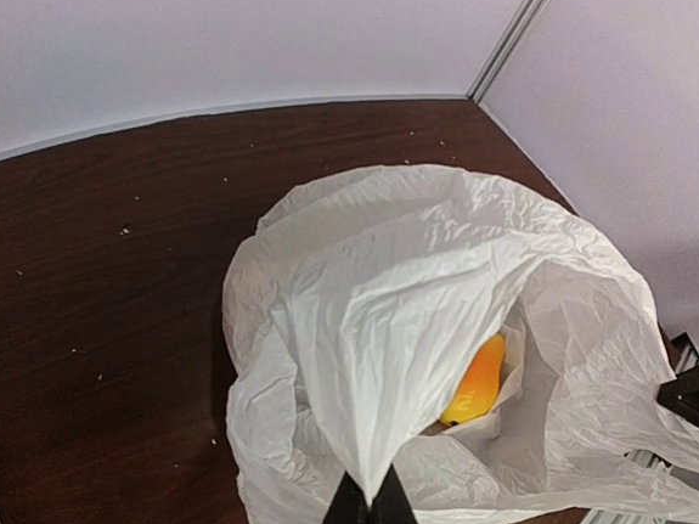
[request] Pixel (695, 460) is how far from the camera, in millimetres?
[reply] Roughly 195 millimetres
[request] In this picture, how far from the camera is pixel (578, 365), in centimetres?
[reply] Roughly 26 centimetres
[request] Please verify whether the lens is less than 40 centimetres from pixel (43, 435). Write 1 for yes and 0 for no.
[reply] 1
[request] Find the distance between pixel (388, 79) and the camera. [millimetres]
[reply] Roughly 704 millimetres
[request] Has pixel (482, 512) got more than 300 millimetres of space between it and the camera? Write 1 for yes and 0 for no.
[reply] 0
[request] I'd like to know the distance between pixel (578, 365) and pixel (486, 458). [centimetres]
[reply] Roughly 13 centimetres
